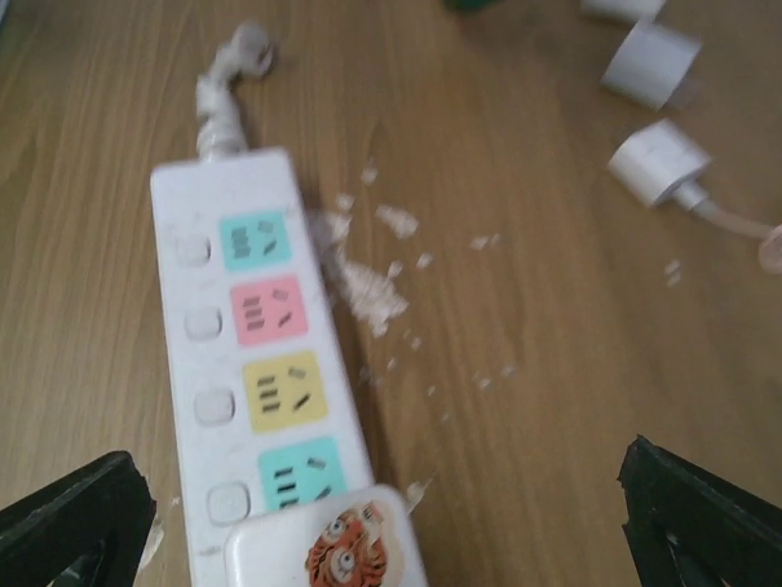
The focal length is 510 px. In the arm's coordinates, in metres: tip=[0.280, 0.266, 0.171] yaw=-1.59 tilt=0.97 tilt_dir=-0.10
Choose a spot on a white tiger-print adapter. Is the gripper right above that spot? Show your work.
White tiger-print adapter: pixel (335, 555)
Going straight down, the gripper lands at: (362, 517)
Gap right in the picture ≈ -0.008 m
Gap up in the picture ≈ -0.010 m
Picture right, in the arm's axes = (cos(yaw), sin(yaw)) = (cos(-1.59), sin(-1.59)) = (-0.019, -1.000)
Picture up, in the arm's axes = (-sin(yaw), cos(yaw)) = (1.000, -0.019)
Move = gap right × picture right + gap up × picture up = -0.008 × (-0.019, -1.000) + (-0.010) × (1.000, -0.019) = (-0.010, 0.008) m
Target = tip + move = (0.280, 0.266) + (-0.010, 0.008) = (0.270, 0.274) m
Length of the move = √((-0.010)² + 0.008²) = 0.013 m
Lined up (within 0.02 m)? 0.013 < 0.02, so yes
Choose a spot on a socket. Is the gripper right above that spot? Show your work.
Socket: pixel (233, 316)
Going straight down, the gripper lands at: (362, 517)
Gap right in the picture ≈ -0.059 m
Gap up in the picture ≈ 0.096 m
Picture right, in the arm's axes = (cos(yaw), sin(yaw)) = (cos(-1.59), sin(-1.59)) = (-0.019, -1.000)
Picture up, in the arm's axes = (-sin(yaw), cos(yaw)) = (1.000, -0.019)
Move = gap right × picture right + gap up × picture up = -0.059 × (-0.019, -1.000) + 0.096 × (1.000, -0.019) = (0.097, 0.057) m
Target = tip + move = (0.280, 0.266) + (0.097, 0.057) = (0.377, 0.323) m
Length of the move = √(0.097² + 0.057²) = 0.113 m
Lined up (within 0.02 m)? 0.113 ≥ 0.02, so no
